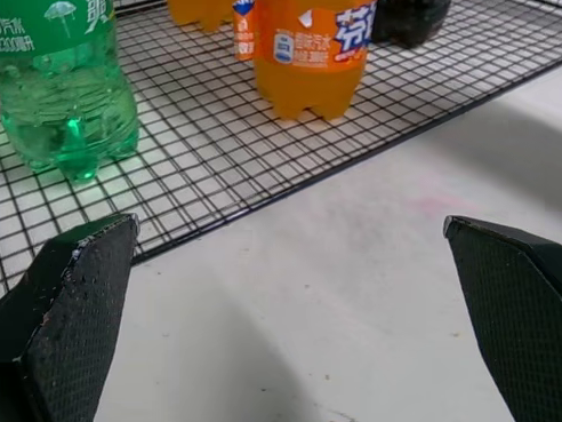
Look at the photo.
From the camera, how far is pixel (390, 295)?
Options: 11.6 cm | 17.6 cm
17.6 cm
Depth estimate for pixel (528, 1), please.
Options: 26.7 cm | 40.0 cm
40.0 cm
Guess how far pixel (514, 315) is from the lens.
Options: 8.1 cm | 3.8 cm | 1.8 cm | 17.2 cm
8.1 cm
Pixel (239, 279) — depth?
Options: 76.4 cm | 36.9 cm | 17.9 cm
17.9 cm
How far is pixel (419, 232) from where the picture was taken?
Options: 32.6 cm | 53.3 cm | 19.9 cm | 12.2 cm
19.9 cm
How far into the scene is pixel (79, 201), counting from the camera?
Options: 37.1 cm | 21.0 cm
21.0 cm
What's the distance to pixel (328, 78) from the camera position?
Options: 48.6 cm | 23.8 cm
23.8 cm
